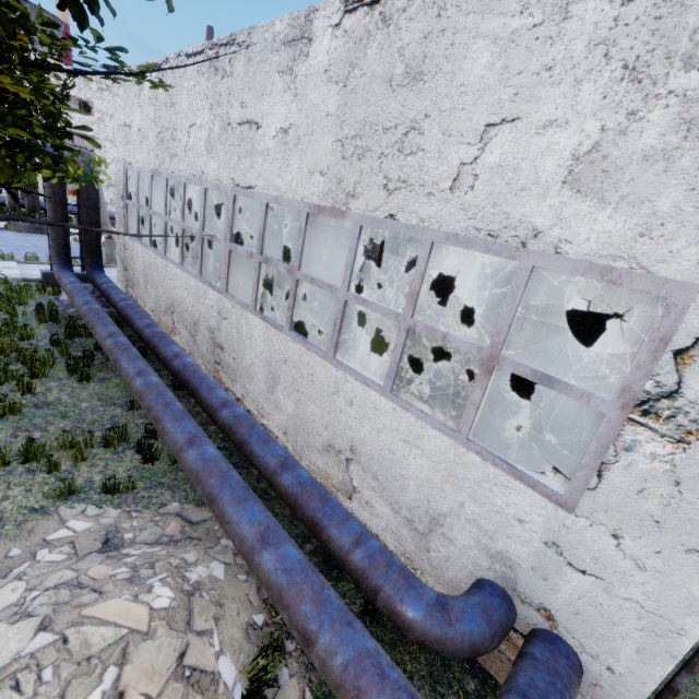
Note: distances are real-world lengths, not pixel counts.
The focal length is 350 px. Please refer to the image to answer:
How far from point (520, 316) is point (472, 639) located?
11.8m

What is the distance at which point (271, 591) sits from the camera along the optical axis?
396 centimetres

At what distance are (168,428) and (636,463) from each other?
251 inches

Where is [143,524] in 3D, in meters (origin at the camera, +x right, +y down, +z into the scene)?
(-3.24, 2.76, 5.51)

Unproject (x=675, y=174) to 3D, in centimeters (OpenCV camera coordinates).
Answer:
(268, -144, 288)

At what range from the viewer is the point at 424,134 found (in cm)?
438

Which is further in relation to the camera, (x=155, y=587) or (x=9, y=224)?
(x=9, y=224)

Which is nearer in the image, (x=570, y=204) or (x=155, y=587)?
(x=570, y=204)

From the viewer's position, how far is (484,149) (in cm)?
390

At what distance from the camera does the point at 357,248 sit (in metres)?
5.47

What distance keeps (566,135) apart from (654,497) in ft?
11.5

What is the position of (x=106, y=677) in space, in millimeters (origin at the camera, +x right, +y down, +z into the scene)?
(-2146, 2898, 3086)

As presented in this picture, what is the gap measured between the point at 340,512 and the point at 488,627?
213 cm

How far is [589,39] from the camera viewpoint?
316cm

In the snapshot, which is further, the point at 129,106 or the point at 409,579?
the point at 129,106

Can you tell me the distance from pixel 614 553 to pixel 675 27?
4643 millimetres

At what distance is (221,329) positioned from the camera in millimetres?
8797

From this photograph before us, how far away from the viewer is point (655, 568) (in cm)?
327

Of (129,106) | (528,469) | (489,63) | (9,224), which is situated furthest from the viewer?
(9,224)

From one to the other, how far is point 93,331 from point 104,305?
5.42 metres

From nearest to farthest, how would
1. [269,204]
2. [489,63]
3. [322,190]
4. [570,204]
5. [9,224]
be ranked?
[570,204], [489,63], [322,190], [269,204], [9,224]

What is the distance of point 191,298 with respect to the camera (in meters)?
9.83

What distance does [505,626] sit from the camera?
4039 mm
